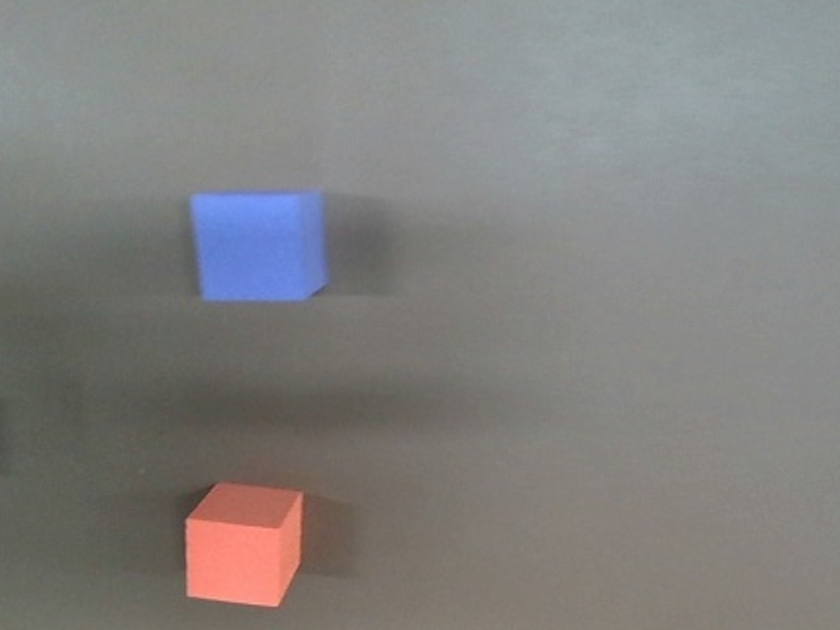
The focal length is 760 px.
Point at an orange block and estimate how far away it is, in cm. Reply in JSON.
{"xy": [245, 525], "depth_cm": 49.3}
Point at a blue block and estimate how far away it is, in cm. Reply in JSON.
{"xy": [259, 239], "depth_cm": 42.4}
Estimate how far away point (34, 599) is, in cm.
57.9
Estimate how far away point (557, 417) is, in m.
0.521
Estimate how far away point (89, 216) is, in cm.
48.2
